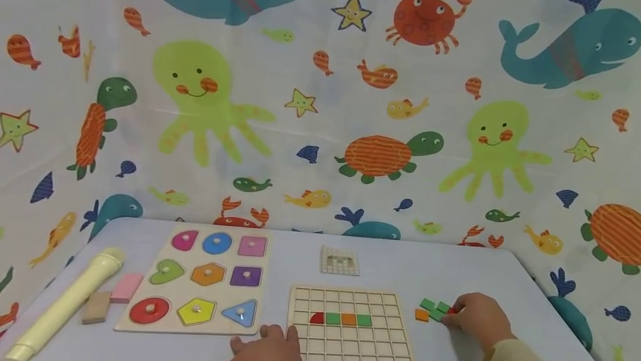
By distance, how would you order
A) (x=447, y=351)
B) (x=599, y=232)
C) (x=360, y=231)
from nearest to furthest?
(x=447, y=351) < (x=599, y=232) < (x=360, y=231)

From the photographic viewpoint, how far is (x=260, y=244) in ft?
2.562

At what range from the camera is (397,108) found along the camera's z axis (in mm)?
687

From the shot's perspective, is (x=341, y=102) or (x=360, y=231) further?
(x=360, y=231)

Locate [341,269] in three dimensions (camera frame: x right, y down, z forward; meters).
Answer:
(0.049, 0.221, 0.755)

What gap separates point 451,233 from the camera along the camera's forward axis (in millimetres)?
862

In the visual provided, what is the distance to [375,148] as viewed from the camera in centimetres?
73.5

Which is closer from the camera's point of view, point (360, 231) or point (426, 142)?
point (426, 142)

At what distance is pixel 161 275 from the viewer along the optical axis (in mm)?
669

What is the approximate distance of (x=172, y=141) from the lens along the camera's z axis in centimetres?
73.8

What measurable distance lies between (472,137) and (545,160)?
18.2cm

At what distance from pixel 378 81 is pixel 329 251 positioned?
425mm

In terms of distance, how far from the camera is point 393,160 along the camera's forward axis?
29.60 inches

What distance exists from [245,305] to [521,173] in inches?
26.72

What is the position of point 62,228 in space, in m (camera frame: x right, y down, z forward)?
(-0.431, 0.091, 0.611)

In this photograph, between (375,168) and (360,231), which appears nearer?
(375,168)

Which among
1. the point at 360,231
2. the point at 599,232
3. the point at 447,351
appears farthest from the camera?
the point at 360,231

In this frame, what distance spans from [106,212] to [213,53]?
0.449m

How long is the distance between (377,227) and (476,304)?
31.9 cm

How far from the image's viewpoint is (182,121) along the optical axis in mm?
713

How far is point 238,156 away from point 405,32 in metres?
0.425

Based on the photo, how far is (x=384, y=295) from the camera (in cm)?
68.6

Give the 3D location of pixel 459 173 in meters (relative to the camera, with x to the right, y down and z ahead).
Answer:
(0.323, -0.017, 0.772)
